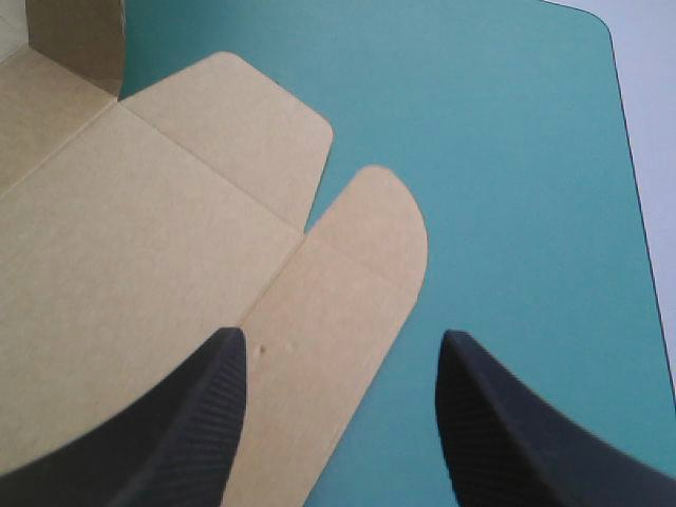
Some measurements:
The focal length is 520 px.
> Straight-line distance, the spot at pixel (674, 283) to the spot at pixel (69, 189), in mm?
Roughly 490 millimetres in a straight line.
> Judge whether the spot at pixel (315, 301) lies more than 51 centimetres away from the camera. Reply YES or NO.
NO
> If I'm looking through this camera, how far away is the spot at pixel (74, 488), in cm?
I'd say 6.1 centimetres.
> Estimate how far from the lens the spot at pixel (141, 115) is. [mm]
The depth is 425 millimetres.
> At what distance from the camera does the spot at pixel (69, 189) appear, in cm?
It's about 37.3 centimetres away.
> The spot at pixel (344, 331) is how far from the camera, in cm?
Depth: 37.9 centimetres.
